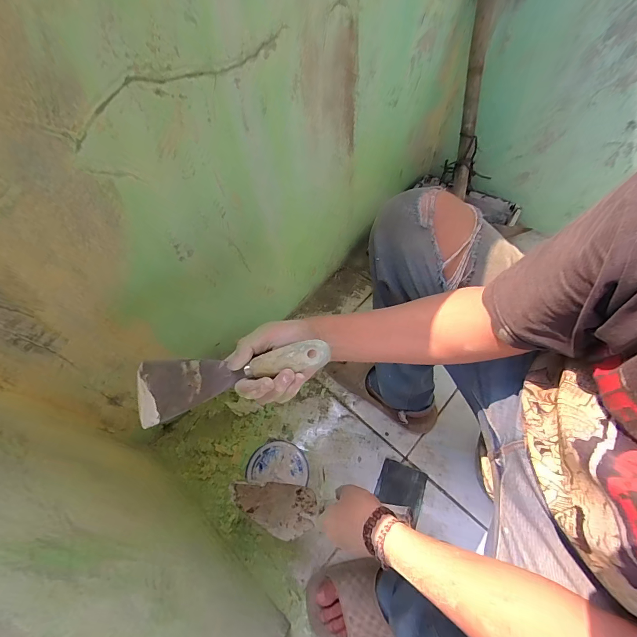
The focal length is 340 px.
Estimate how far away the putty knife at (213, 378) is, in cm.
34.3
